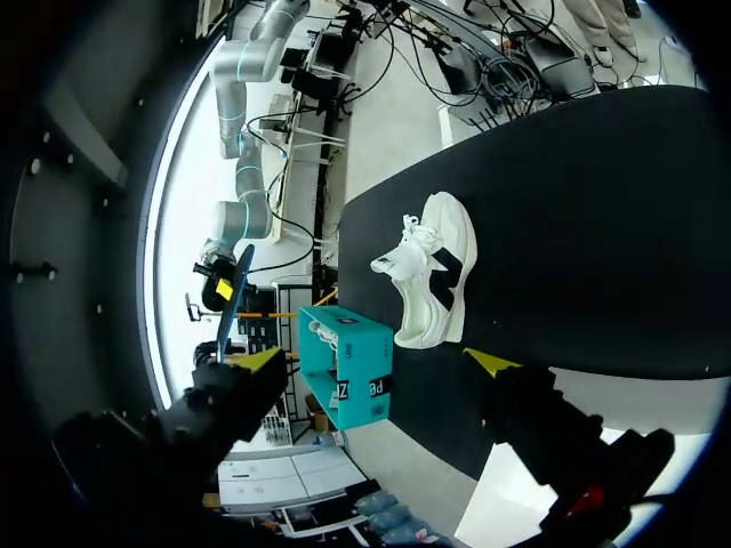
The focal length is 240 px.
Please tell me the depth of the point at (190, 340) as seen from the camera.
253.9 centimeters
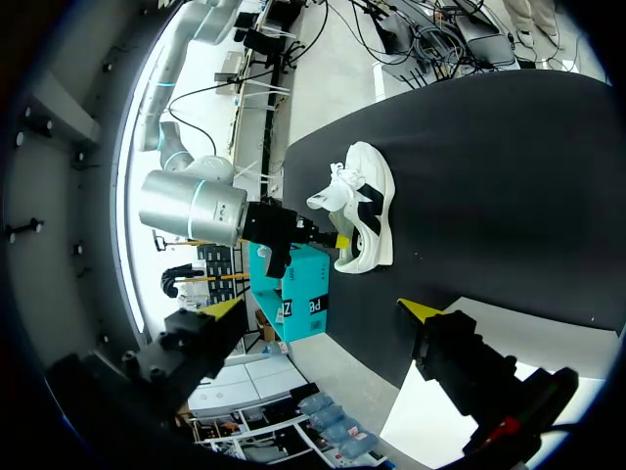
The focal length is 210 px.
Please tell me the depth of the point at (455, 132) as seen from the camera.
27.6 centimeters
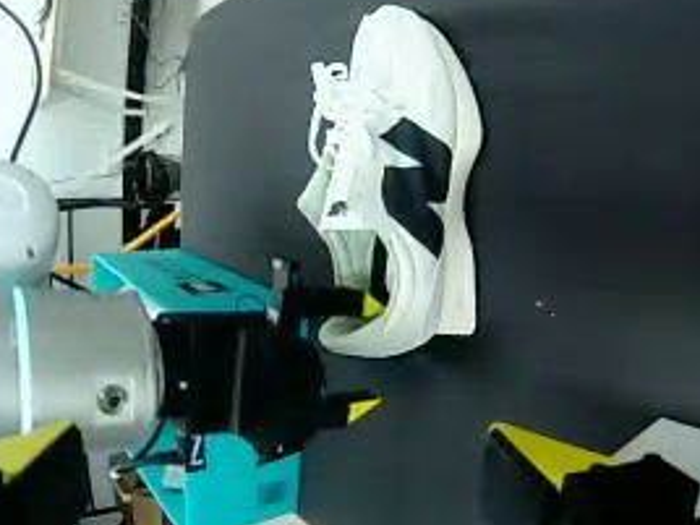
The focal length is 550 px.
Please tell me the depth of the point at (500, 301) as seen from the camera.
42.6 centimeters
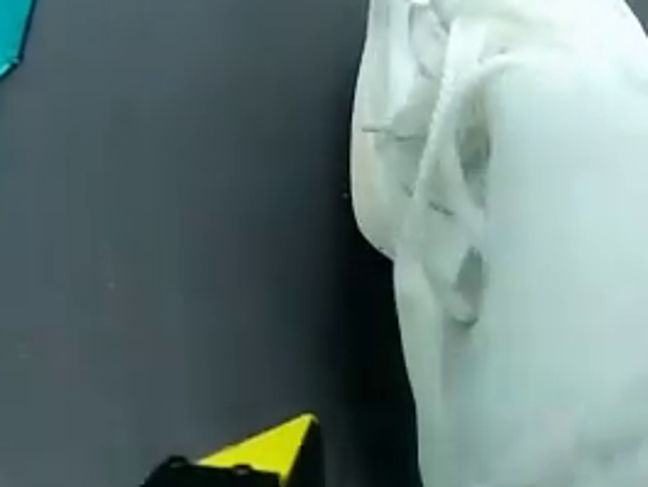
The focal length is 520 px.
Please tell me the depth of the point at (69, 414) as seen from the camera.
18.5 centimeters
